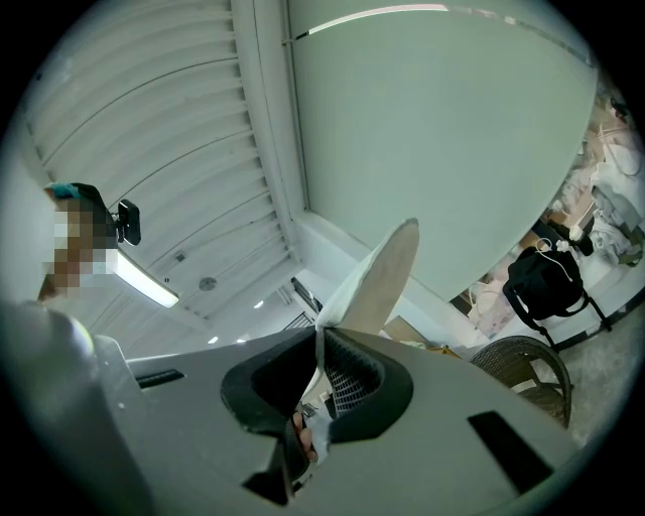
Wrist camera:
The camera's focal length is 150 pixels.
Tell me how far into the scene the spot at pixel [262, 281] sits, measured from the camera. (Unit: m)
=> I'd estimate 2.422 m.
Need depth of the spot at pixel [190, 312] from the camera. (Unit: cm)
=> Looks like 169.1 cm.
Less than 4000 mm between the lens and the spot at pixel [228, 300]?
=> Yes.
